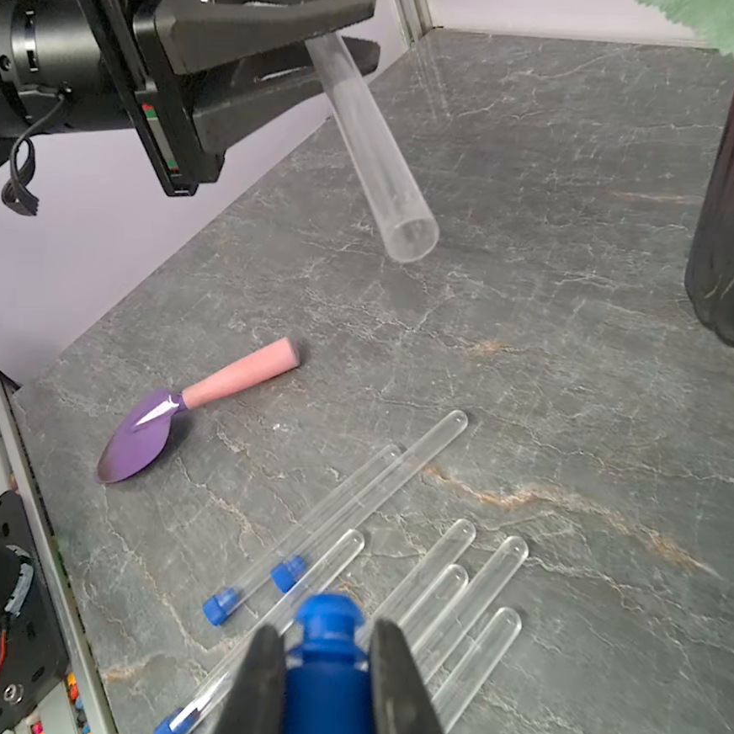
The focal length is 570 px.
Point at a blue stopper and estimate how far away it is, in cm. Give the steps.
Pixel: (324, 690)
Edges: (288, 670), (367, 674)
Span in pixels = sqrt((367 - 288)^2 + (674 - 670)^2) = 79 px
Actual span: about 1.1 cm
Depth = focal length * actual span / span in pixels = 570 * 1.1 / 79 = 7.9 cm
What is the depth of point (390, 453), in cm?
38.6
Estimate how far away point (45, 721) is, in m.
0.379
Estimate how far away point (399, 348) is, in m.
0.450
